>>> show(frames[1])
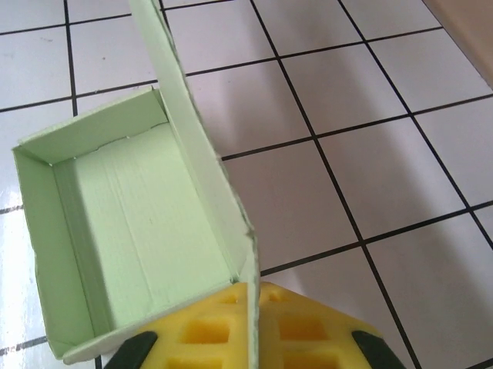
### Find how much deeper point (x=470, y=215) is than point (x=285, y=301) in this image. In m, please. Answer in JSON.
{"value_m": 0.171}

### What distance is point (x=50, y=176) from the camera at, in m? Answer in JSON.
{"value_m": 0.237}

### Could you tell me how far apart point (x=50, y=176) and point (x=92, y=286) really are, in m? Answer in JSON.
{"value_m": 0.094}

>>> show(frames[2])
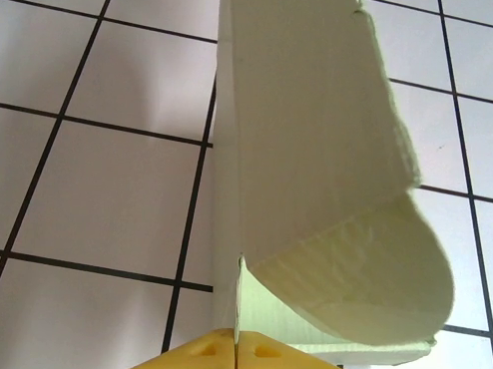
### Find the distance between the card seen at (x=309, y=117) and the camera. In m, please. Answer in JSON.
{"value_m": 0.071}

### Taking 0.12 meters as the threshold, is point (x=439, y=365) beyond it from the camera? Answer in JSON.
{"value": true}

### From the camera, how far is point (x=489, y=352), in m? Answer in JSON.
{"value_m": 0.243}

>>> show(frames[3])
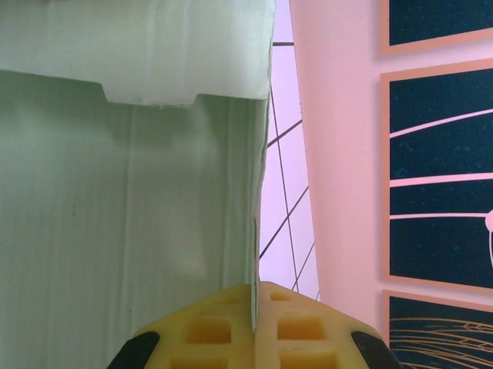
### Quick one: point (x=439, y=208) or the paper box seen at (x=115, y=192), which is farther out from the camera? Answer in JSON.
{"value": "point (x=439, y=208)"}

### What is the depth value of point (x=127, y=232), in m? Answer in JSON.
{"value_m": 0.099}

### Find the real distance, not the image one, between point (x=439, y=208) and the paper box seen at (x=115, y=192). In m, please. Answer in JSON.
{"value_m": 0.459}

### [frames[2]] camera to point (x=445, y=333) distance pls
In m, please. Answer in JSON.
{"value_m": 0.243}

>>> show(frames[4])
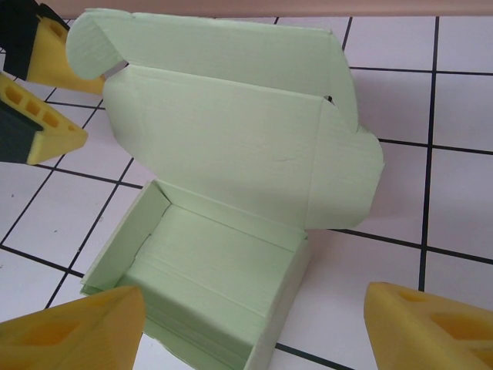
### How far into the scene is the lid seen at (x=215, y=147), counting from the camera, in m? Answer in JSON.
{"value_m": 0.214}

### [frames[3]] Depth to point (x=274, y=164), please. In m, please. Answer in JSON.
{"value_m": 0.337}

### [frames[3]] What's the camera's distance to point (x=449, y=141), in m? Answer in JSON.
{"value_m": 0.393}

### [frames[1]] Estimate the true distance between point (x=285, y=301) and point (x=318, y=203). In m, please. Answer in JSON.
{"value_m": 0.177}

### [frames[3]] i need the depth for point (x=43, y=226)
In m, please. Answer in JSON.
{"value_m": 0.091}

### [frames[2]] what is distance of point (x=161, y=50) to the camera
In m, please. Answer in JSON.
{"value_m": 0.311}

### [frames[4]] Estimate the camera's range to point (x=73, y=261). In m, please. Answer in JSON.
{"value_m": 0.293}

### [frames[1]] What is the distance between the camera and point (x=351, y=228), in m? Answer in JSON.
{"value_m": 0.239}

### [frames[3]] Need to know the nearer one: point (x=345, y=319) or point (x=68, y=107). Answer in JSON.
{"value": "point (x=345, y=319)"}

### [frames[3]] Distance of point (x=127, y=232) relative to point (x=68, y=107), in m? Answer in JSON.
{"value_m": 0.043}

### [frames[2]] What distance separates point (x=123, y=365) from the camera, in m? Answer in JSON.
{"value_m": 0.201}

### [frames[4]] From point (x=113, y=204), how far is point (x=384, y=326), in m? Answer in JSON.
{"value_m": 0.297}

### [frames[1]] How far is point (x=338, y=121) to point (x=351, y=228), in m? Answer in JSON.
{"value_m": 0.102}

